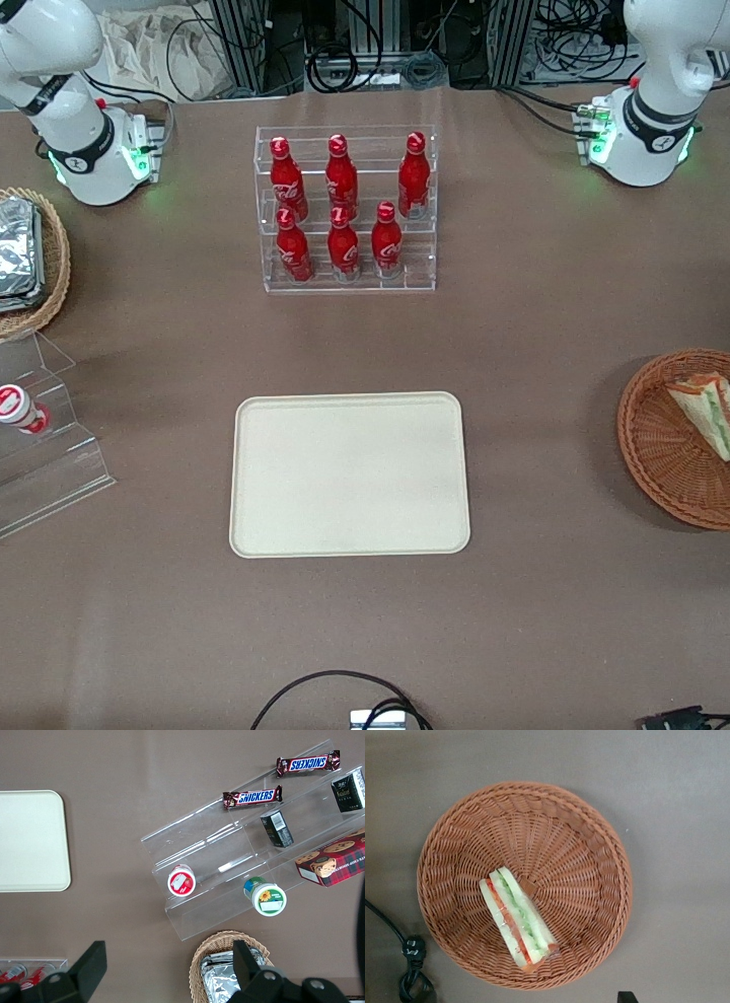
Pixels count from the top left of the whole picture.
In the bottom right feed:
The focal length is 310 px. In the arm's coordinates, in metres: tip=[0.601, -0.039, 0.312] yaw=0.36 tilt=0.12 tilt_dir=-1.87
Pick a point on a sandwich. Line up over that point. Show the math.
Sandwich: at (518, 917)
Where the gripper would land: (556, 881)
Gap right in the picture: about -0.046 m
Gap up in the picture: about -0.032 m
Picture right, in the arm's axes = (cos(yaw), sin(yaw)) = (cos(0.36), sin(0.36)) = (0.936, 0.352)
Picture up, in the arm's axes = (-sin(yaw), cos(yaw)) = (-0.352, 0.936)
Move = gap right * picture right + gap up * picture up = -0.046 * (0.936, 0.352) + (-0.032) * (-0.352, 0.936) = (-0.032, -0.046) m
Target = tip + move = (0.601, -0.039) + (-0.032, -0.046) = (0.569, -0.085) m
Length of the move = sqrt((-0.032)^2 + (-0.046)^2) = 0.056 m
Lined up before moving (within 0.02 m)? 0.056 >= 0.02, so no
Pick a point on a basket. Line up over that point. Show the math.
Basket: at (582, 839)
Where the gripper would land: (556, 881)
Gap right in the picture: about 0.035 m
Gap up in the picture: about 0.063 m
Picture right, in the arm's axes = (cos(yaw), sin(yaw)) = (cos(0.36), sin(0.36)) = (0.936, 0.352)
Picture up, in the arm's axes = (-sin(yaw), cos(yaw)) = (-0.352, 0.936)
Move = gap right * picture right + gap up * picture up = 0.035 * (0.936, 0.352) + 0.063 * (-0.352, 0.936) = (0.011, 0.071) m
Target = tip + move = (0.601, -0.039) + (0.011, 0.071) = (0.612, 0.032) m
Length of the move = sqrt(0.011^2 + 0.071^2) = 0.072 m
Lined up before moving (within 0.02 m)? 0.072 >= 0.02, so no
